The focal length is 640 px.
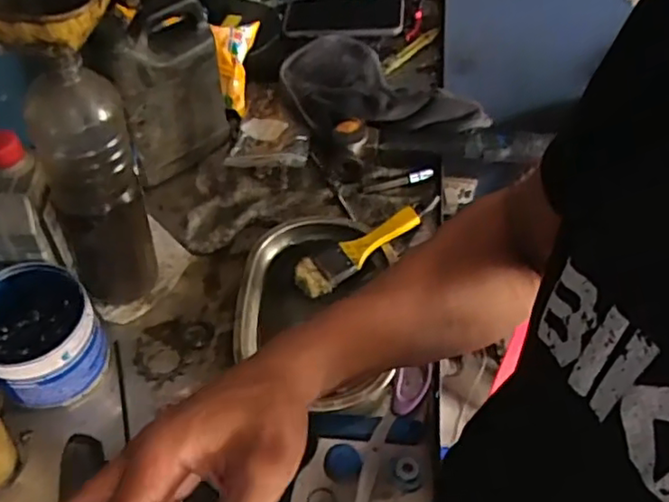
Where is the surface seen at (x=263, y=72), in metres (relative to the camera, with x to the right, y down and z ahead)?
(-0.092, -0.227, 0.823)

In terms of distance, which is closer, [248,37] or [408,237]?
[408,237]

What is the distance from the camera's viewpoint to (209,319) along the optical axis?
0.63m

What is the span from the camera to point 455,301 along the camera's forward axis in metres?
0.41

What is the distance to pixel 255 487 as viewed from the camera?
27.8 centimetres

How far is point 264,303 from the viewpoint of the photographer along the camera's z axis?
647 millimetres

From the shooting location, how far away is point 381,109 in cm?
75.0

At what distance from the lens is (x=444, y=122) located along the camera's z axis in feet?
2.49

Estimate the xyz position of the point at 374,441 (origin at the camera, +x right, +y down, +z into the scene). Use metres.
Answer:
(0.034, 0.165, 0.547)

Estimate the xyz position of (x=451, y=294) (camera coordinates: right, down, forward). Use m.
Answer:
(0.075, 0.028, 0.412)

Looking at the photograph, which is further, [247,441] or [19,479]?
[19,479]

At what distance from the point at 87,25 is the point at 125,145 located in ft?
0.41

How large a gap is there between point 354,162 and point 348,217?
2.62 inches

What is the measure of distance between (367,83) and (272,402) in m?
0.57

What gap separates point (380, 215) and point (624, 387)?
0.50 metres

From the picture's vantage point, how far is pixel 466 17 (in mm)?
1132

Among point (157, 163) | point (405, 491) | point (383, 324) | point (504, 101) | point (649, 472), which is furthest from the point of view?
point (504, 101)

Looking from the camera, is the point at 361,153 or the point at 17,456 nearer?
the point at 17,456

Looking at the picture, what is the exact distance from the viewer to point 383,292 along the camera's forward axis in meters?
0.39

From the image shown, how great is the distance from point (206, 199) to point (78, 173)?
235 millimetres

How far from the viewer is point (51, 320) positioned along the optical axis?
0.59 metres

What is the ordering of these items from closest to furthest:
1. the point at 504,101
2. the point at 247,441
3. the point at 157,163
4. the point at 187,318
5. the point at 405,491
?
the point at 247,441, the point at 405,491, the point at 187,318, the point at 157,163, the point at 504,101

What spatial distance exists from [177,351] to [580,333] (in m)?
0.44
